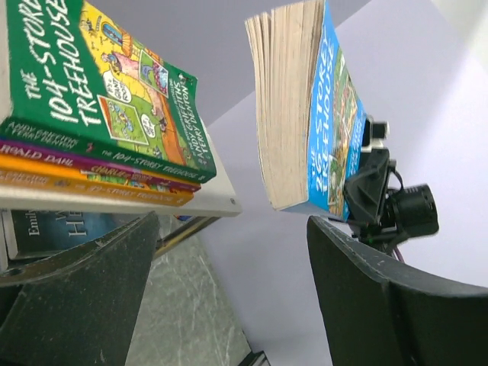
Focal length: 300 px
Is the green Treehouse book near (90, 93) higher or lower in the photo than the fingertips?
Higher.

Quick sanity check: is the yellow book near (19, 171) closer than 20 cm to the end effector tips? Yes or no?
Yes.

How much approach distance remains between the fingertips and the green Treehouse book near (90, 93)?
10.5 cm.

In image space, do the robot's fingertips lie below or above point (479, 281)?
Above.

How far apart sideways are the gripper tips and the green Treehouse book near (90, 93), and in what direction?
10.6 cm to the left.

